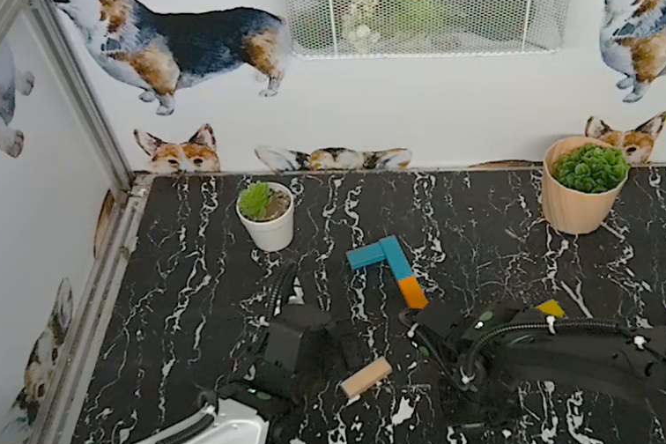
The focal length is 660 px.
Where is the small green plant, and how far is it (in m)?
(255, 203), 1.060 m
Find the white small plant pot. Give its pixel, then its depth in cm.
(267, 210), 106.9 cm
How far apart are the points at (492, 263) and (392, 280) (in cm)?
17.2
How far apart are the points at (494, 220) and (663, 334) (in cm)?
63.0
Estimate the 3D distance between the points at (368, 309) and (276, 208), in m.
0.228
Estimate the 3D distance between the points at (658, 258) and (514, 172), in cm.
30.4
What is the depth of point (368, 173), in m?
1.263
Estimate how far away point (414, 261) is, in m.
1.110
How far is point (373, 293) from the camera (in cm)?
106.8
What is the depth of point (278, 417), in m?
0.653
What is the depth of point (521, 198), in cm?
120.7
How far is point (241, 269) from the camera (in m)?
1.101
